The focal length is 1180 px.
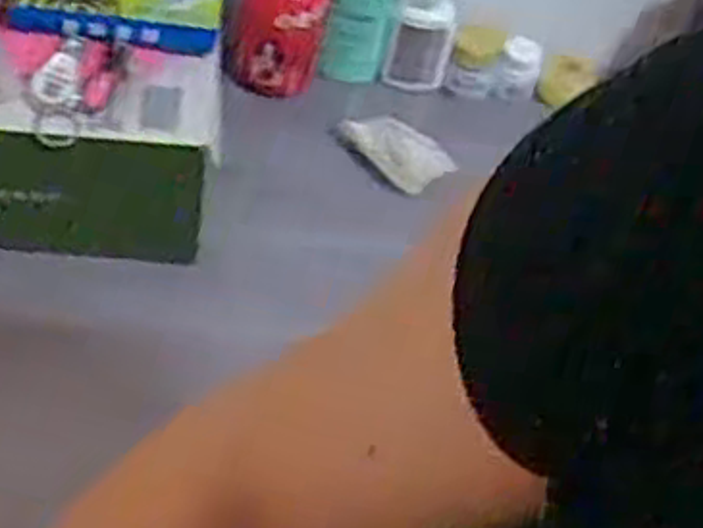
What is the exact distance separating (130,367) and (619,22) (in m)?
0.508

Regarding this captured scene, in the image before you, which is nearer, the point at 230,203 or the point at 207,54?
the point at 207,54

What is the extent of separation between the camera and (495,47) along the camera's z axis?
96.6cm

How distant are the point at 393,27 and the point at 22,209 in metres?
0.333

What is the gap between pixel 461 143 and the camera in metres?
0.927

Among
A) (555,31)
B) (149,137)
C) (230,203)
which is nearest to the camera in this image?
(149,137)

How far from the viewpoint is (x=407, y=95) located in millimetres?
967

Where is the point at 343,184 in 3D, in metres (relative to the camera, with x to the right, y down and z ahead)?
(-0.006, -0.062, 0.913)

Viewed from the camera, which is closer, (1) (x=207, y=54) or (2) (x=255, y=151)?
(1) (x=207, y=54)

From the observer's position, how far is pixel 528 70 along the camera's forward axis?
0.963 metres

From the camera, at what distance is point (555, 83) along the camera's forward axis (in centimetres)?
96.8

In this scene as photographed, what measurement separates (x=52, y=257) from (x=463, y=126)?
0.344m

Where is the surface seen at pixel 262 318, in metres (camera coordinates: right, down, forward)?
(-0.062, 0.038, 0.822)

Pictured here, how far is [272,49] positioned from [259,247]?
0.559ft

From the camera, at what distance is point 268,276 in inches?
32.84

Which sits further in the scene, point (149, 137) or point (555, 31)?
point (555, 31)

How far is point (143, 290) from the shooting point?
812 mm

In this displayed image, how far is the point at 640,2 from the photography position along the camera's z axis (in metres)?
0.997

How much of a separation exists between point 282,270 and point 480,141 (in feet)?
0.662

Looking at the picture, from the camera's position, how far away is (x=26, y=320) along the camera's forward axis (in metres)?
0.790

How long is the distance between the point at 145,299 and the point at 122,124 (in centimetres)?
12.8

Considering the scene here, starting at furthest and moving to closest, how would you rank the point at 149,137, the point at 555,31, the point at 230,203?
the point at 555,31 → the point at 230,203 → the point at 149,137

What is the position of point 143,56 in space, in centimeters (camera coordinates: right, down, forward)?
(-13.9, -13.9, 78.0)
